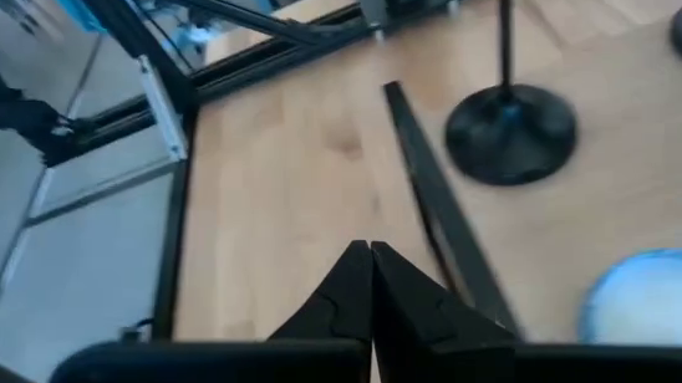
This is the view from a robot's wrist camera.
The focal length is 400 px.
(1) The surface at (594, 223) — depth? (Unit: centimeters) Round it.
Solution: 18 centimeters
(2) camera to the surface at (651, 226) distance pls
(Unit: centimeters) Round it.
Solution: 17 centimeters
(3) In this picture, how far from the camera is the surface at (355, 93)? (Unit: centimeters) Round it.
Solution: 52 centimeters
